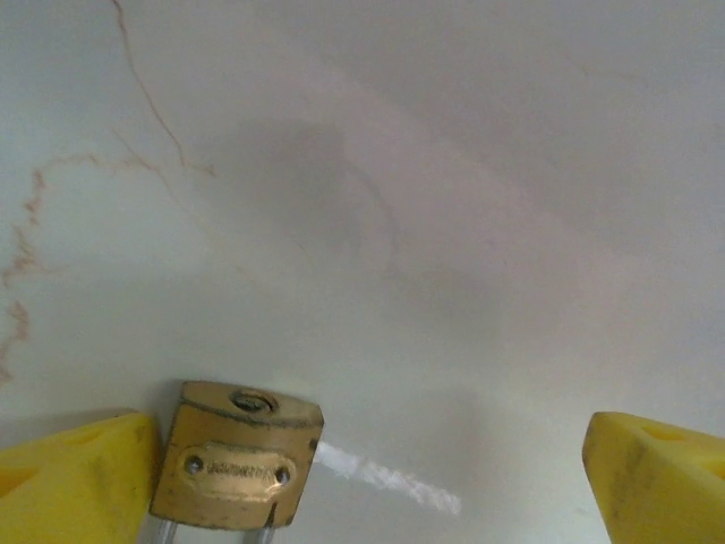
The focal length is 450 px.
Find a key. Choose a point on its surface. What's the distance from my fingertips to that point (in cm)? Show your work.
Where the fingertips would meet: pixel (370, 437), depth ~ 9.4 cm
Key: pixel (236, 472), depth ~ 8.3 cm
Ahead = object depth - fingertip depth = 8.3 - 9.4 = -1.1 cm
Right of the fingertips ~ -2.5 cm
Down from the fingertips ~ 0.3 cm
Total distance = sqrt(ahead**2 + right**2 + down**2) = sqrt((-1.1)**2 + (-2.5)**2 + 0.3**2) = 2.7 cm
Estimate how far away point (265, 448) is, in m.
0.085
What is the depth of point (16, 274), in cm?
8.3
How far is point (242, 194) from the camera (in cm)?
8.8
